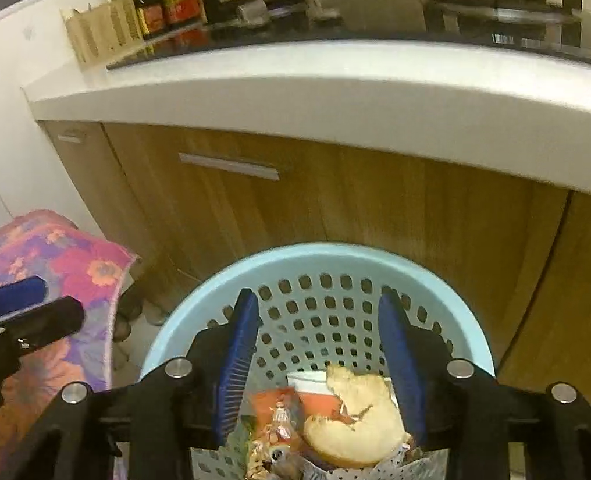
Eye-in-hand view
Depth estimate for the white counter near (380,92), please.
approximately 19.4 cm
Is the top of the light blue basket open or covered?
The top of the light blue basket is open.
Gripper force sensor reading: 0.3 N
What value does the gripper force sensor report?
The gripper force sensor reports 0.3 N.
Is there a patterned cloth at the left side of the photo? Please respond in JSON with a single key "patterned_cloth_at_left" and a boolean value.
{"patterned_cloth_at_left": true}
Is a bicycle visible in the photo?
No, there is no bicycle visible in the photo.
